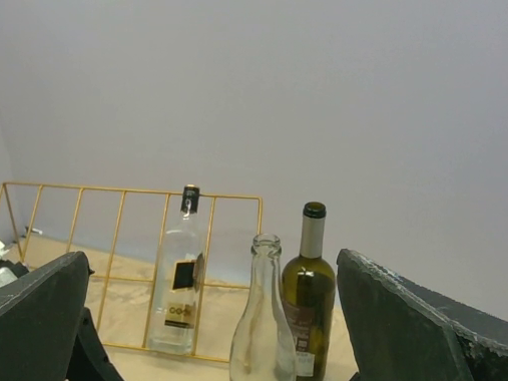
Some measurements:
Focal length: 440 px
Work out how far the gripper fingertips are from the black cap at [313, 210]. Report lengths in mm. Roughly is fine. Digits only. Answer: 407
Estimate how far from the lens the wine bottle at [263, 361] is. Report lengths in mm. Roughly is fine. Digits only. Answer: 497
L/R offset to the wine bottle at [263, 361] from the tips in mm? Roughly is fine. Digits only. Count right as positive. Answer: 59
